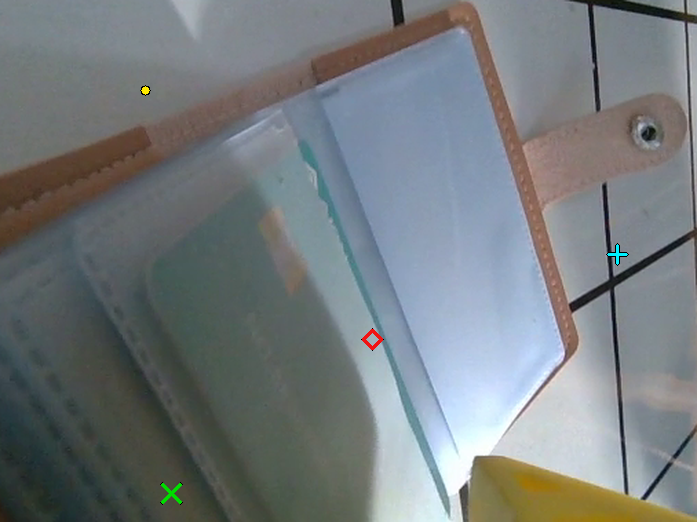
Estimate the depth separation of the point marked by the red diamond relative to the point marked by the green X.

Roughly 3.4 cm.

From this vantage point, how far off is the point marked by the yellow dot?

8.6 cm, roughly.

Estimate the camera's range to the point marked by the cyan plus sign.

Around 20.5 cm.

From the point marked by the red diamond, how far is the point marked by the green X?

The distance is about 4.9 cm.

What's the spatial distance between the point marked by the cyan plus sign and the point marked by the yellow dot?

Best guess: 18.1 cm.

